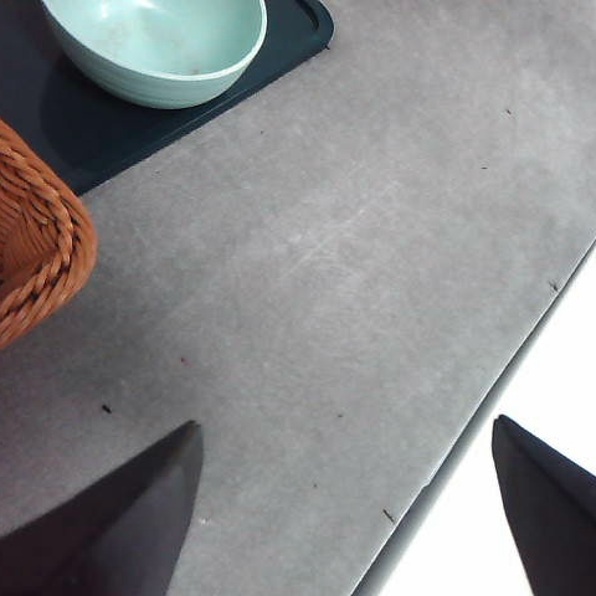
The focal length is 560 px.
Q1. If the image were rotated a full 360 degrees, which side would the bowl at (x=170, y=55) be on, left or right?
A1. Left.

Q2. Taking min over x of the image's centre point and the basket at (x=19, y=232), which would be picked, the object or the centre?
A2. The object.

Q3. When adding a border on one side to centre the rectangular tray at (x=90, y=135), which side is left without a border, left or right?
A3. Right.

